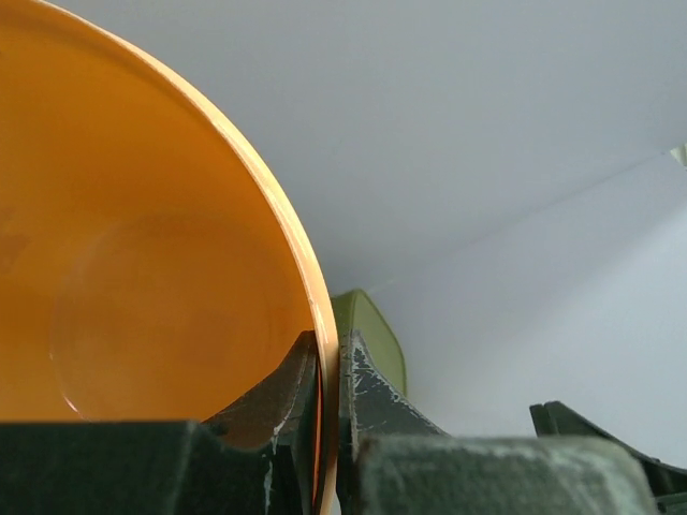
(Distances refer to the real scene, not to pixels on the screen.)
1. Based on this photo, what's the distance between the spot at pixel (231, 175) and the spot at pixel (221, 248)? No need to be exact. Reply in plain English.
Around 0.03 metres.
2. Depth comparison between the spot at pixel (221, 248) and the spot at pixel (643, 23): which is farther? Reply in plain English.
The spot at pixel (643, 23), by depth.
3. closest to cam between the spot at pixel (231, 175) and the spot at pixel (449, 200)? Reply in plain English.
I'd say the spot at pixel (231, 175).
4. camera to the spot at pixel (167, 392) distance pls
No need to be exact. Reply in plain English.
0.17 metres, roughly.
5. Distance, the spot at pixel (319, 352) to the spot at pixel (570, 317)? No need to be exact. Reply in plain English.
Just about 0.84 metres.
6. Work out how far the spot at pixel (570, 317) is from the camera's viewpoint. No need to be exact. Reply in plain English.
The camera is 0.84 metres from the spot at pixel (570, 317).
